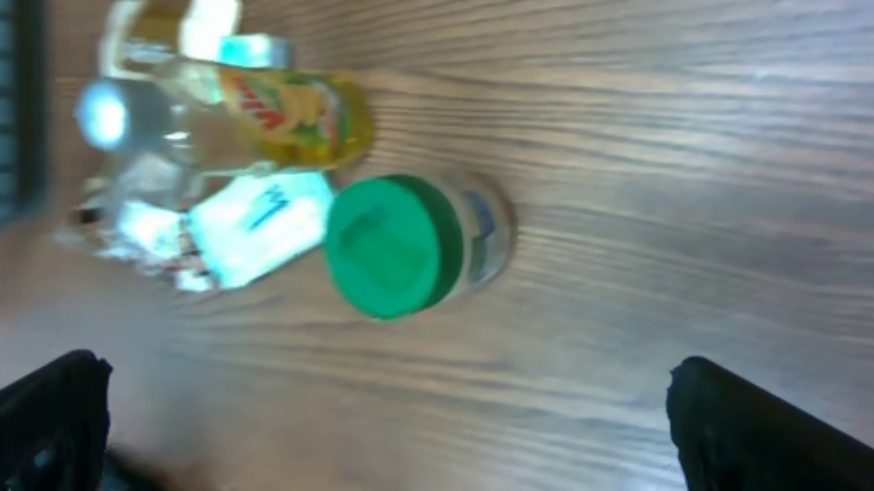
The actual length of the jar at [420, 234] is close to 9.7 centimetres.
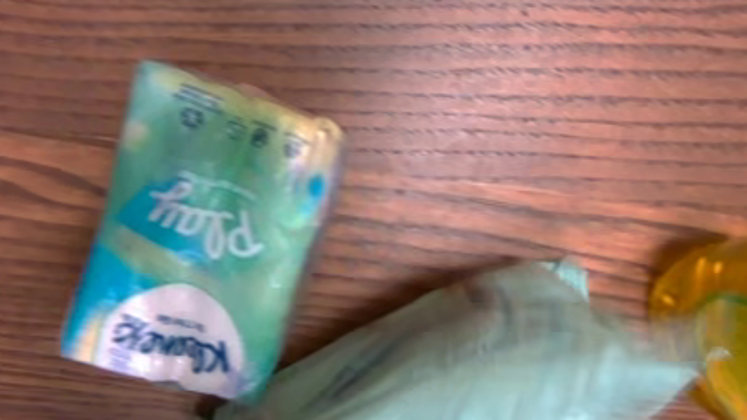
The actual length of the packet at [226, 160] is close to 7.4 centimetres.
